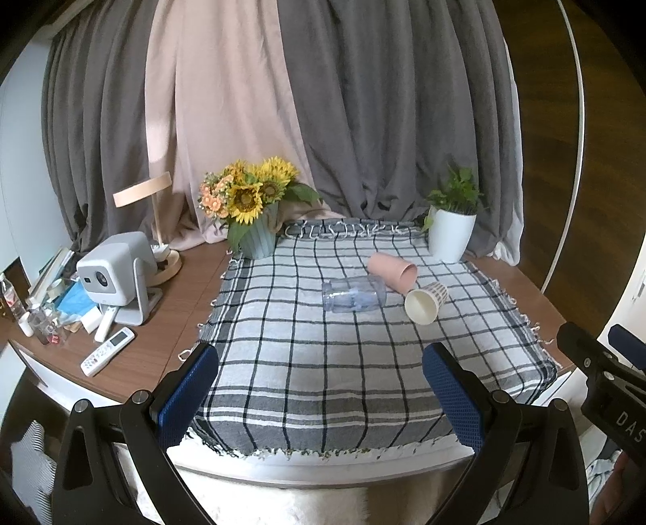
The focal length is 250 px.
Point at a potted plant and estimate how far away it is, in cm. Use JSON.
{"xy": [449, 221], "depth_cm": 58.6}
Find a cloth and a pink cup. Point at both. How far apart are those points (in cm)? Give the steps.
Cloth: pixel (306, 378), depth ≈ 37.0 cm
Pink cup: pixel (398, 272), depth ≈ 51.4 cm
Difference in the image plane ≈ 25.4 cm
Depth difference = 51.4 - 37.0 = 14.4 cm
Distance = √(difference in the image plane² + depth difference²) = √(25.4² + 14.4²) = 29.2 cm
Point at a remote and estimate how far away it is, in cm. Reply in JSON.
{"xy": [120, 341], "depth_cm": 39.3}
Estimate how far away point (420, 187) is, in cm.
75.6
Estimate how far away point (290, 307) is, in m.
0.515
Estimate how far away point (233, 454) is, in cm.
35.0
